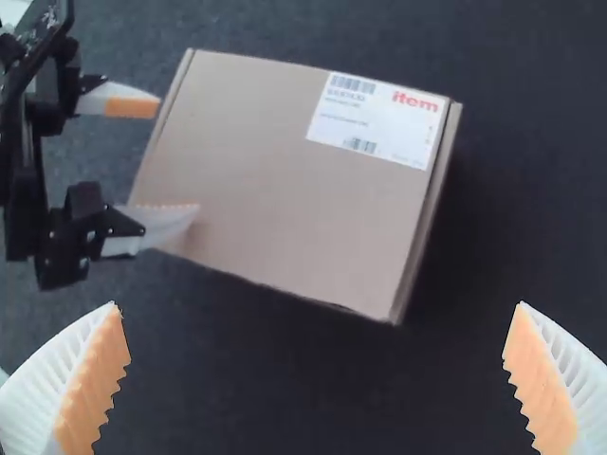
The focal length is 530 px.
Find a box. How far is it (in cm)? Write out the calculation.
Pixel: (313, 168)
Opposite edges: (259, 283), (324, 71)
Apparent span = √((324 - 259)² + (283 - 71)²) = 222 px
Physical span ≈ 12.6 cm
Distance = focal length · physical span / apparent span = 530 · 12.6 / 222 = 30.1 cm
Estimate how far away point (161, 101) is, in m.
0.419
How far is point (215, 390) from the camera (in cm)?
36.8
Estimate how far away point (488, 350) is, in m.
0.333
